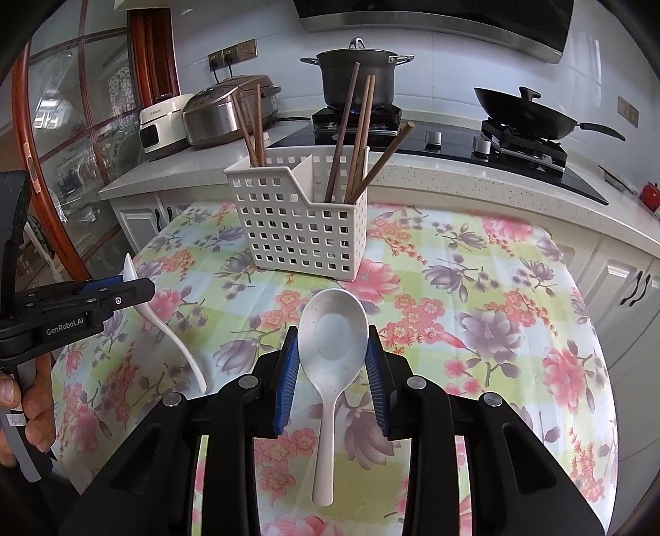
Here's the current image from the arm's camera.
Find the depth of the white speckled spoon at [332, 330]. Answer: 13.7 cm
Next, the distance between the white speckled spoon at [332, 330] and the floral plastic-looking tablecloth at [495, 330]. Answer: 21.6 cm
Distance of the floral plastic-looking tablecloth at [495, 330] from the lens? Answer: 24.2 cm
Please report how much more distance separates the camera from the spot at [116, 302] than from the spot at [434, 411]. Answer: 6.6 cm
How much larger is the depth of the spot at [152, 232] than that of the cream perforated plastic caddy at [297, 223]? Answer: 43.8 cm
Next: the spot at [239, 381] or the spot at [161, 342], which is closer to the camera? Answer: the spot at [239, 381]
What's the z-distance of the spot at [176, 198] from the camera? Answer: 57.8 cm
